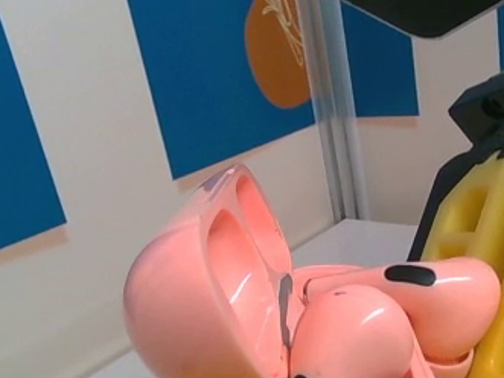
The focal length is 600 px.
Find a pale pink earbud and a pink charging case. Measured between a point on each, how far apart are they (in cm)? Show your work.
Pale pink earbud: pixel (352, 348), depth ~ 6.8 cm
Pink charging case: pixel (213, 305), depth ~ 6.1 cm
Difference in the image plane ~ 1.5 cm
Depth difference = 6.8 - 6.1 = 0.7 cm
Straight-line distance = sqrt(difference in the image plane**2 + depth difference**2) = sqrt(1.5**2 + 0.7**2) = 1.7 cm
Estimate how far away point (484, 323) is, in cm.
9.5
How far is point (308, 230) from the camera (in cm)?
82.0
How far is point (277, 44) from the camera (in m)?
0.742
